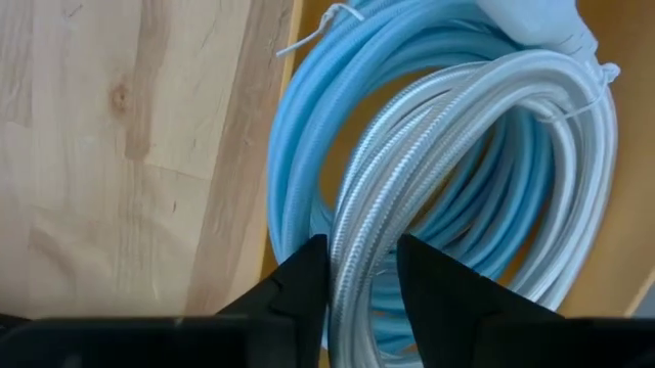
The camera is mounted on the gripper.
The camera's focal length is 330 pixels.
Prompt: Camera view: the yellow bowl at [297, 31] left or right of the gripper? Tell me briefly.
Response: To reach the yellow bowl at [297, 31], the hand has to go left.

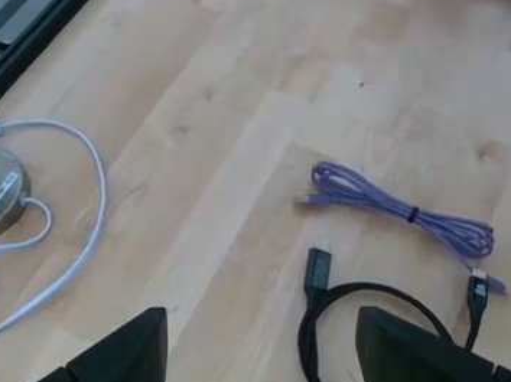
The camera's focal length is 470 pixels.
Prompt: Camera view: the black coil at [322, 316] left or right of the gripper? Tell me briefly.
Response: To reach the black coil at [322, 316], the hand has to go right.

